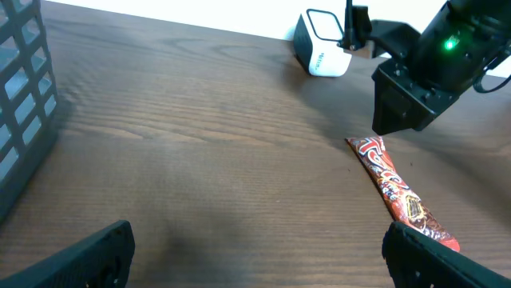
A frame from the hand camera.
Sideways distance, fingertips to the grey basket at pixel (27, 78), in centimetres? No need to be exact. left: 17 centimetres
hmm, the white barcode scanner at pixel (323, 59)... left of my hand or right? right
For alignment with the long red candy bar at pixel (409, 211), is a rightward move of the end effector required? yep
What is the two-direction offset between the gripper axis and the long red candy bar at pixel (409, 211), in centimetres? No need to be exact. right: 17 centimetres and down: 13 centimetres
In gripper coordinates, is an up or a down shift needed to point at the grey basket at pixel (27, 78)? up
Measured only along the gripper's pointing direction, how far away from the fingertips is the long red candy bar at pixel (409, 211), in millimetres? about 161 millimetres
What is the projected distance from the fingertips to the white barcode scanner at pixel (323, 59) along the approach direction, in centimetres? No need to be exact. about 43 centimetres
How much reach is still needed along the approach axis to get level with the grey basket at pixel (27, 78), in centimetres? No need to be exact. about 13 centimetres
